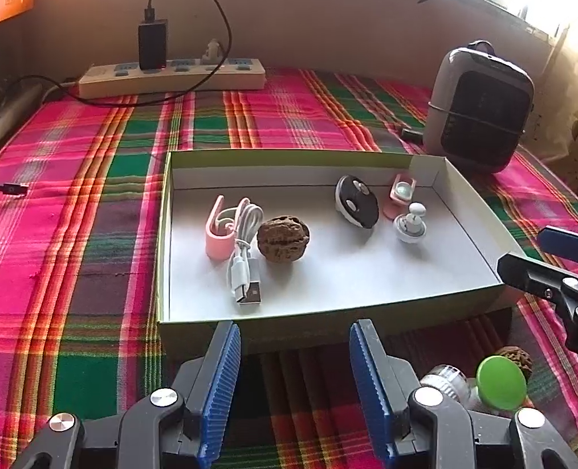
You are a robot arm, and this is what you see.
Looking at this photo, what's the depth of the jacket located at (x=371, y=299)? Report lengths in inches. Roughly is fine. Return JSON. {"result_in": null}
How far is the shallow cardboard tray located at (x=476, y=225) from me, looking through this camera? Report lengths in inches. Roughly is fine. Return JSON. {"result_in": 10}
The surface at (x=544, y=136) is how far from the surface at (x=398, y=387)? Report lengths in inches. Roughly is fine. Return JSON. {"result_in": 35}
Which one is more distant from the lens: the small white knob located at (x=411, y=225) or the surface at (x=247, y=324)? Return JSON. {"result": "small white knob located at (x=411, y=225)"}
Find a white power strip and give the pixel. Return JSON. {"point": [172, 77]}
Which of the wrinkled walnut located at (x=283, y=238) and the surface at (x=451, y=404) is at the front, depth-wise? Return JSON. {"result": "surface at (x=451, y=404)"}
